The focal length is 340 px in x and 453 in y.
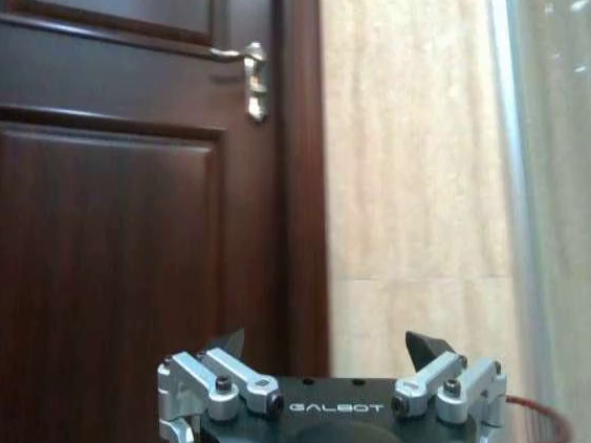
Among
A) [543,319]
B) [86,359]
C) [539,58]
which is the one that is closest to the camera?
[86,359]

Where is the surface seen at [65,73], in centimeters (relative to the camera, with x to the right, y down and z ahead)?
(-47.2, -22.7, 72.3)

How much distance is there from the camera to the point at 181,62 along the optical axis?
779 mm

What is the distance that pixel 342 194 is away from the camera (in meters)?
0.698

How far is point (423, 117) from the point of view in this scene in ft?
2.524

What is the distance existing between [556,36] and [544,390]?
69.0cm

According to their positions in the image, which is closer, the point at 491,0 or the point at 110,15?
the point at 110,15

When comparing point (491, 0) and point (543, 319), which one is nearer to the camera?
point (543, 319)

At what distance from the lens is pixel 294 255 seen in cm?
67.1

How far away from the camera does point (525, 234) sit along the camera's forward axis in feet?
2.497

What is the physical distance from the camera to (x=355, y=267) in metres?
0.681

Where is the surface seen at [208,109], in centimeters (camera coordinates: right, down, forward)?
(-19.4, -18.7, 77.2)

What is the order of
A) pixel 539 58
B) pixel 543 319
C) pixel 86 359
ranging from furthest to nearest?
pixel 539 58
pixel 543 319
pixel 86 359

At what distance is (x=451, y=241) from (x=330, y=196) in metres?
0.282

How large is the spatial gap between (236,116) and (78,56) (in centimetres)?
33.2

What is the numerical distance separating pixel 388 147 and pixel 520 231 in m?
0.348

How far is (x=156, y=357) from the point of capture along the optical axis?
0.665m

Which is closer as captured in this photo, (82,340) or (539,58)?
(82,340)

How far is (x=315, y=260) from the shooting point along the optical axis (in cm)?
65.5

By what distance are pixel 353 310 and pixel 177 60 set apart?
56.0 cm

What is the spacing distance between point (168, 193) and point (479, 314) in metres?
0.691

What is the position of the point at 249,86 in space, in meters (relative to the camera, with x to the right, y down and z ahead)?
(-0.104, -0.232, 0.793)

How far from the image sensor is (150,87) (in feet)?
2.480
